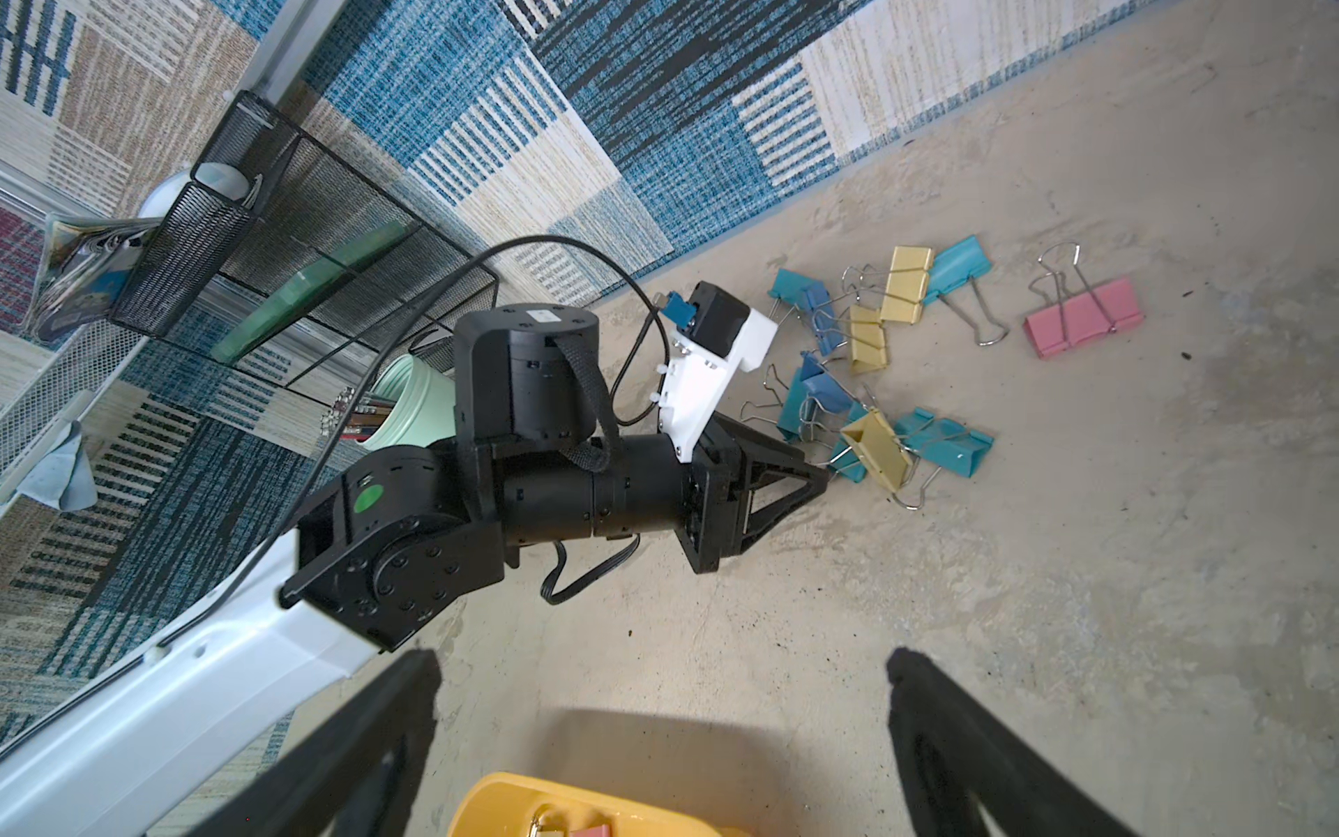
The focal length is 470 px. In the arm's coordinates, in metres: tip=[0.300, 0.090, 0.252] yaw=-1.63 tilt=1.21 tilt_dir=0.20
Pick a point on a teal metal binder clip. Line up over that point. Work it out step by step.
Teal metal binder clip: pixel (946, 443)
Spot straight below the gripper: (919, 766)
Offset right in the picture ≈ 0.067 m
Offset up in the picture ≈ 0.154 m
Picture right, in the arm's axes = (cos(yaw), sin(yaw)) = (cos(-1.63), sin(-1.63)) = (-0.059, -0.998)
Picture up, in the arm's axes = (-sin(yaw), cos(yaw)) = (0.998, -0.059)
Move = offset right × picture right + offset up × picture up = 0.067 × (-0.059, -0.998) + 0.154 × (0.998, -0.059) = (0.150, -0.076) m
Target = tip + move = (0.300, 0.090) + (0.150, -0.076) = (0.450, 0.014) m
Length of the move = √(0.150² + (-0.076)²) = 0.168 m
Lined up before moving (within 0.02 m)? 0.168 ≥ 0.02, so no
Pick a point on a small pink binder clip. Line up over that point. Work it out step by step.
Small pink binder clip: pixel (1099, 312)
Spot straight below the gripper: (919, 766)
Offset right in the picture ≈ 0.168 m
Offset up in the picture ≈ 0.202 m
Picture right, in the arm's axes = (cos(yaw), sin(yaw)) = (cos(-1.63), sin(-1.63)) = (-0.059, -0.998)
Picture up, in the arm's axes = (-sin(yaw), cos(yaw)) = (0.998, -0.059)
Move = offset right × picture right + offset up × picture up = 0.168 × (-0.059, -0.998) + 0.202 × (0.998, -0.059) = (0.192, -0.180) m
Target = tip + move = (0.300, 0.090) + (0.192, -0.180) = (0.492, -0.090) m
Length of the move = √(0.192² + (-0.180)²) = 0.263 m
Lined up before moving (within 0.02 m)? 0.263 ≥ 0.02, so no
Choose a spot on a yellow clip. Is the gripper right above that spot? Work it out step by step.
Yellow clip: pixel (867, 434)
Spot straight below the gripper: (919, 766)
Offset right in the picture ≈ 0.028 m, after correcting for the viewing angle (in raw pixels, the point is left of the landing spot)
Offset up in the picture ≈ 0.156 m
Picture right, in the arm's axes = (cos(yaw), sin(yaw)) = (cos(-1.63), sin(-1.63)) = (-0.059, -0.998)
Picture up, in the arm's axes = (-sin(yaw), cos(yaw)) = (0.998, -0.059)
Move = offset right × picture right + offset up × picture up = 0.028 × (-0.059, -0.998) + 0.156 × (0.998, -0.059) = (0.154, -0.037) m
Target = tip + move = (0.300, 0.090) + (0.154, -0.037) = (0.454, 0.053) m
Length of the move = √(0.154² + (-0.037)²) = 0.158 m
Lined up (within 0.02 m)? 0.158 ≥ 0.02, so no
